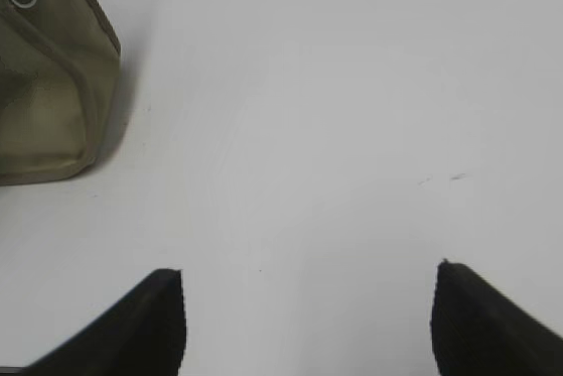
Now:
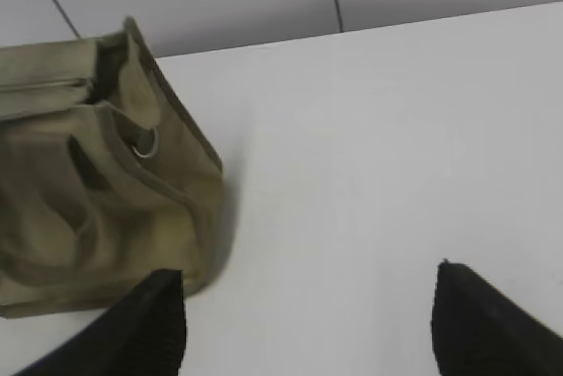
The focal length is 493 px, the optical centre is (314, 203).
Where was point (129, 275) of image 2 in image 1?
[1, 149]
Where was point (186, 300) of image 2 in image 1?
[69, 184]
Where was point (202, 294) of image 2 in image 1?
[86, 178]
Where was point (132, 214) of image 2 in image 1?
[6, 76]
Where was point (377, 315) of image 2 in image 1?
[274, 205]
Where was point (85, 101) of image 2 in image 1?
out of view
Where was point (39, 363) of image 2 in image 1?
on the gripper
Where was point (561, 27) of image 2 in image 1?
out of view
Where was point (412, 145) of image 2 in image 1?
[325, 48]
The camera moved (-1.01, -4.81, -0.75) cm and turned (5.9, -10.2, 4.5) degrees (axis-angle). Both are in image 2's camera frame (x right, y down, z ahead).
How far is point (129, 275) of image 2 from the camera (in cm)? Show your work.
Same point in image 1: (1, 149)
Lens distortion: small
Without the rotation = (1, 149) rotated by (-5.9, 10.2, -4.5) degrees = (112, 222)
Shift in y = 222 - 275 = -53 px
Pixels from centre = 222 - 203 = 19 px
Depth = (focal length · move down - pixels from centre · move ahead) / shift = (493 · (-4.81) - 19 · (-0.75)) / (-53) = (-2371.33 - (-14.25)) / (-53) = -2357.08 / (-53) = 44.5 cm
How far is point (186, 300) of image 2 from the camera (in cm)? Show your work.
Same point in image 1: (69, 184)
Lens distortion: small
Without the rotation = (69, 184) rotated by (-5.9, 10.2, -4.5) degrees = (171, 249)
Shift in y = 249 - 300 = -51 px
Pixels from centre = 249 - 203 = 46 px
Depth = (focal length · move down - pixels from centre · move ahead) / shift = (493 · (-4.81) - 46 · (-0.75)) / (-51) = (-2371.33 - (-34.5)) / (-51) = -2336.83 / (-51) = 45.8 cm
